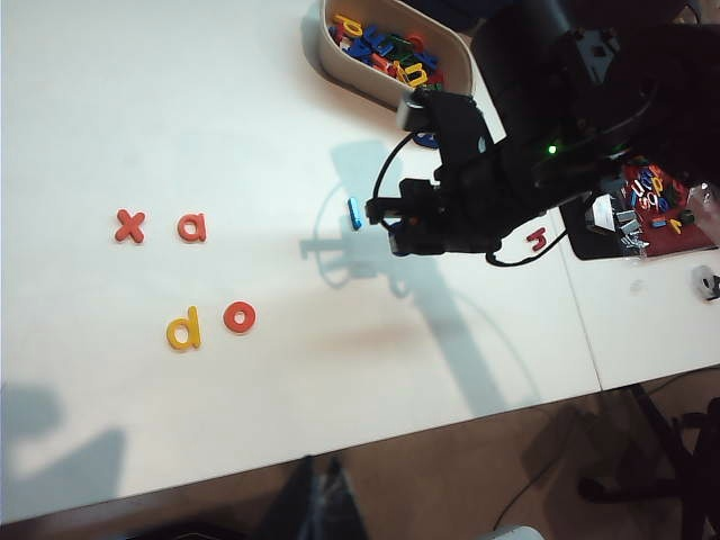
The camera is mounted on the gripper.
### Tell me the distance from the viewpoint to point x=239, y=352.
about 0.408 metres

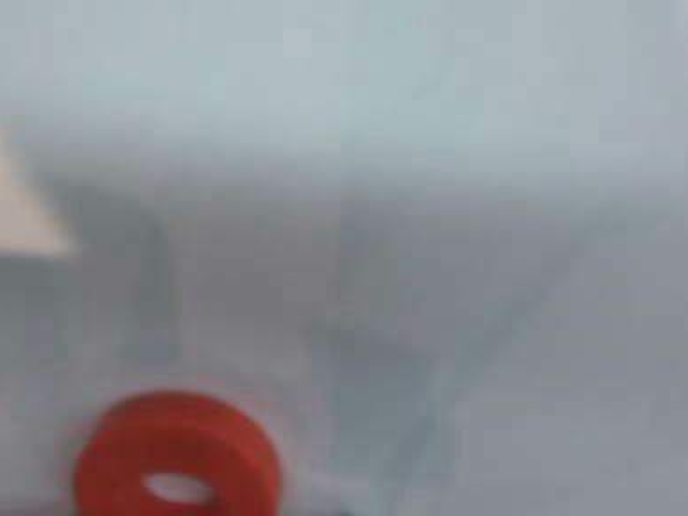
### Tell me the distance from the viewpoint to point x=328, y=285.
about 0.088 metres

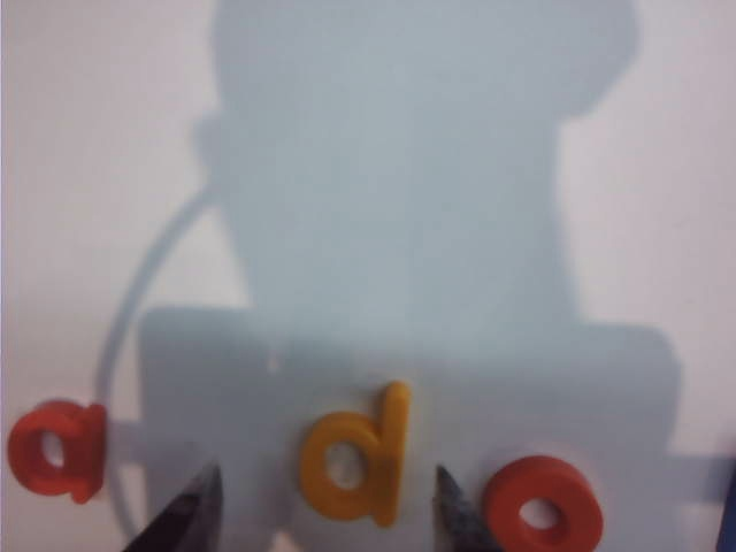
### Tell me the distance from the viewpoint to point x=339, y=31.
about 0.105 metres

